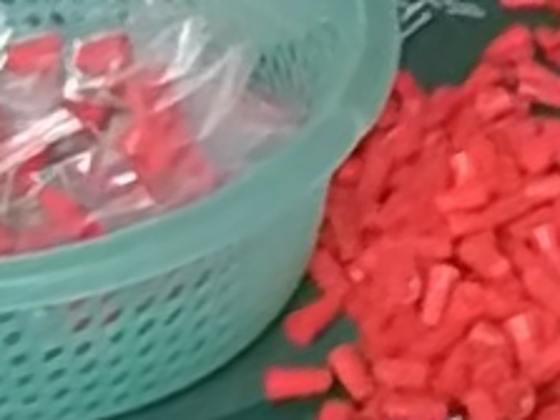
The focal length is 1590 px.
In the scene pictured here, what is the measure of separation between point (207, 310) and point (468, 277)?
9.4 cm

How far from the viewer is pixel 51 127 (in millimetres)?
630

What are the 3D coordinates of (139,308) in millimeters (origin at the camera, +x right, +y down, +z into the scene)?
(-45, 31, 510)

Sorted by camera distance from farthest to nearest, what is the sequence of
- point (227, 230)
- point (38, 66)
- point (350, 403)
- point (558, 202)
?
1. point (38, 66)
2. point (558, 202)
3. point (350, 403)
4. point (227, 230)

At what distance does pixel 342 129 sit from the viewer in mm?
518

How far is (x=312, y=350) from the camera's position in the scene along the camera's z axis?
576 millimetres

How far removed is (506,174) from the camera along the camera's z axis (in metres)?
0.613

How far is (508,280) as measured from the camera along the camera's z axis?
0.553 meters

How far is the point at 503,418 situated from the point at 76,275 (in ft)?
0.466

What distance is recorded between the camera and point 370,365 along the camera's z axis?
1.837 feet

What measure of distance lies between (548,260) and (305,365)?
0.315 feet

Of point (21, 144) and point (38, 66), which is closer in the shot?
point (21, 144)

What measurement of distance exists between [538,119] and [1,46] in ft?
0.774

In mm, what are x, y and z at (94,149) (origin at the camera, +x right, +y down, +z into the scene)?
(-74, -24, 634)

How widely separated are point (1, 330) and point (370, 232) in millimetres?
164

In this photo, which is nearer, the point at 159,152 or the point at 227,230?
the point at 227,230

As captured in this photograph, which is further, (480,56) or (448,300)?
(480,56)

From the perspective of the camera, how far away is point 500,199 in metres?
0.602

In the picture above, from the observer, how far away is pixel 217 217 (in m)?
0.477

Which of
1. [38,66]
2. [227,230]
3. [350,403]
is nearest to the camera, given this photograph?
[227,230]

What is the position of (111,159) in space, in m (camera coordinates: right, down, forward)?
(-0.067, -0.020, 0.636)

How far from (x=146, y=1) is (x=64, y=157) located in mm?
105

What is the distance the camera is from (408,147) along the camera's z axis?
0.631m
